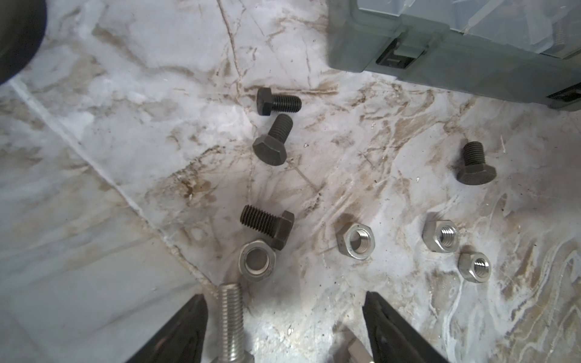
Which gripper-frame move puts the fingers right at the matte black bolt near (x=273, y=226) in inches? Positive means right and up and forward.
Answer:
(-0.3, 0.3, 1.8)
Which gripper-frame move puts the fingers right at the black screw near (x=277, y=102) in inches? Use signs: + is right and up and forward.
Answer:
(-0.3, 2.9, 3.7)
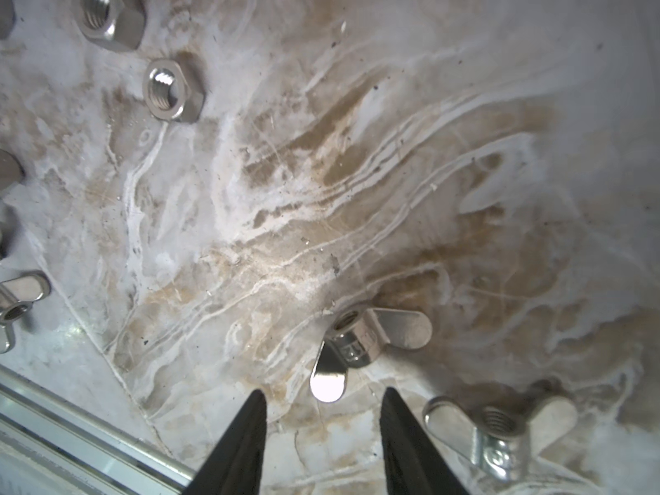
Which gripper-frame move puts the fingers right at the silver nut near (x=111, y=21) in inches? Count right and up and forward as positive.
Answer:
(-3.3, 4.4, 2.7)
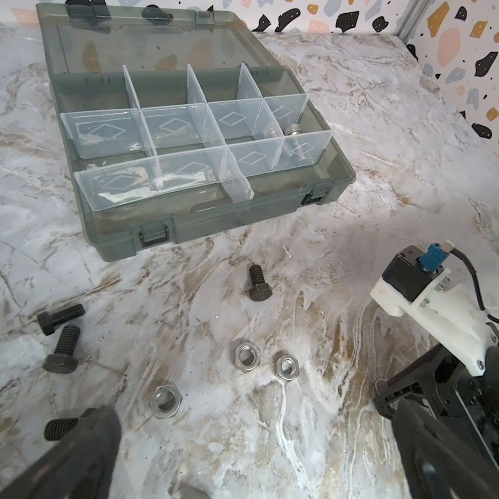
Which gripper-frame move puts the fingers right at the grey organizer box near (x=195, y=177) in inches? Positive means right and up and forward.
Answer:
(-2.8, 0.8, 10.3)
